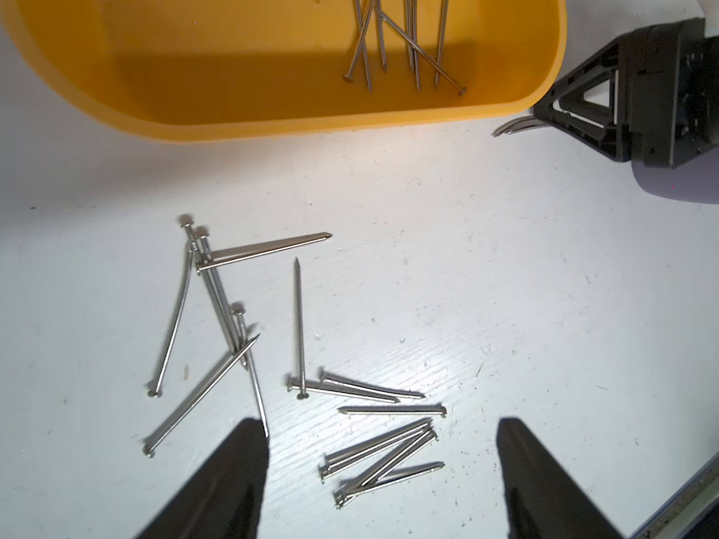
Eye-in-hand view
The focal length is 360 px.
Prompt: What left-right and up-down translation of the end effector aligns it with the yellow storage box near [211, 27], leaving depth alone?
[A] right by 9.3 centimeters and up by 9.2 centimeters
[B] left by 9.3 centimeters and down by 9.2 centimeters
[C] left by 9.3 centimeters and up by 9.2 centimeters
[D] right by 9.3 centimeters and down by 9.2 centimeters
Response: [C]

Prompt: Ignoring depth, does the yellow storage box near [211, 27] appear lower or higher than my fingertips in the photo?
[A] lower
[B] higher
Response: [B]

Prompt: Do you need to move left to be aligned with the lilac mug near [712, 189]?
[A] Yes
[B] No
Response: [B]

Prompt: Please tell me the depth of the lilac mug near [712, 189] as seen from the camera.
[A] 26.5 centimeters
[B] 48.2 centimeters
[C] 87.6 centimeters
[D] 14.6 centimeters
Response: [A]

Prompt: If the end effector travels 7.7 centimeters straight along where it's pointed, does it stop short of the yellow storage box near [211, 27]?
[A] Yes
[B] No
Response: [A]

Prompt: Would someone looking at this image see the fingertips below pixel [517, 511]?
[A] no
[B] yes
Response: [A]

